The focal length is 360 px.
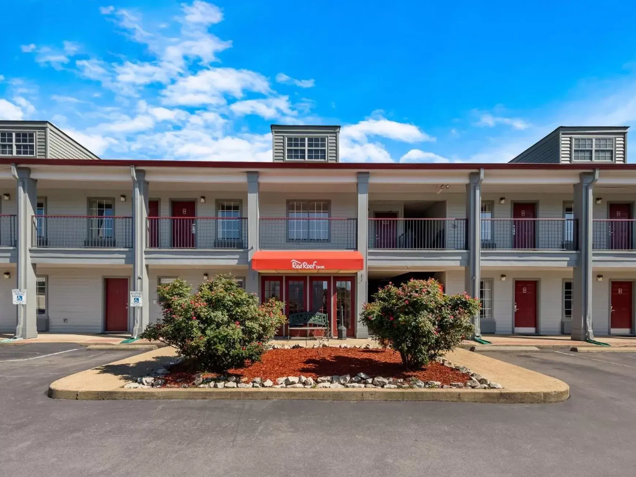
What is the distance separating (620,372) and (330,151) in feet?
46.9

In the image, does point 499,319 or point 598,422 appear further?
point 499,319

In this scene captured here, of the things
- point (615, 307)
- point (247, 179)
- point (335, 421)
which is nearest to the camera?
point (335, 421)

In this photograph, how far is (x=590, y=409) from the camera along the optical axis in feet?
22.2

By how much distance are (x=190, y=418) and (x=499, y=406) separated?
564 centimetres

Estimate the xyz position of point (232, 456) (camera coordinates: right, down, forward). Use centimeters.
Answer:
(-116, 295, 481)

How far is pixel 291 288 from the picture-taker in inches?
560

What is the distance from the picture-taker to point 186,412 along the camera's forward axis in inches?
248

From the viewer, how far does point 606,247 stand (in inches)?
616

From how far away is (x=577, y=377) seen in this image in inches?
353

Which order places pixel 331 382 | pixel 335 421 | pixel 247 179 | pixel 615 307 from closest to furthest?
pixel 335 421 < pixel 331 382 < pixel 247 179 < pixel 615 307

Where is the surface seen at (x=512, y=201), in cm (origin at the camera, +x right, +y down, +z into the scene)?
(860, -163, 1606)

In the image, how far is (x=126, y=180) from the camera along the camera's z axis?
13.5m

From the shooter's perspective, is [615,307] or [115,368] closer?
[115,368]

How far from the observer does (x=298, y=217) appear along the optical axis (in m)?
15.9

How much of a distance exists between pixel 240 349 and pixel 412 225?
11.6 metres

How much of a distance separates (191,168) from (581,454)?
13121mm

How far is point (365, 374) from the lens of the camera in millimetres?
7980

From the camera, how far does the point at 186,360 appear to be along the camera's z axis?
919 cm

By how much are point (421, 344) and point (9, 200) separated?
57.0 feet

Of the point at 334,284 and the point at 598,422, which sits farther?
the point at 334,284

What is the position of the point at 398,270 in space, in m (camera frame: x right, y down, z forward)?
(3.33, 1.33, 14.93)

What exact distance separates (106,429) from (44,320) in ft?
40.7
